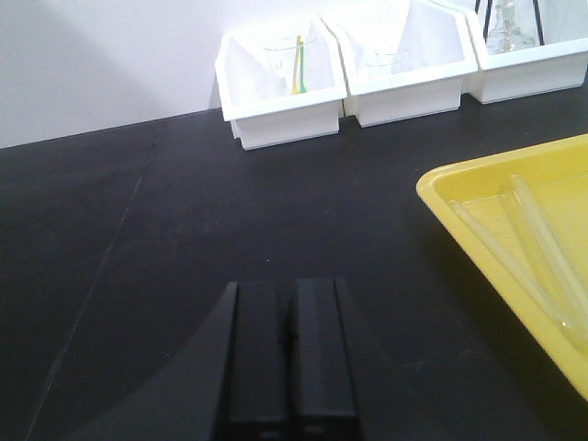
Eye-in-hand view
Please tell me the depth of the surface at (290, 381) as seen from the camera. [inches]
That's 3.2 inches.
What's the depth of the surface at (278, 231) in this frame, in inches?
Estimated at 16.9 inches.
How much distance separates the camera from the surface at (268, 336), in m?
The depth is 0.091 meters.
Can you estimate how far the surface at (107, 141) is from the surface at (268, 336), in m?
~0.710 meters
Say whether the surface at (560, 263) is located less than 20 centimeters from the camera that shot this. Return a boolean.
False
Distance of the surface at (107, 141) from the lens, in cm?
I'd estimate 73.1 centimeters.
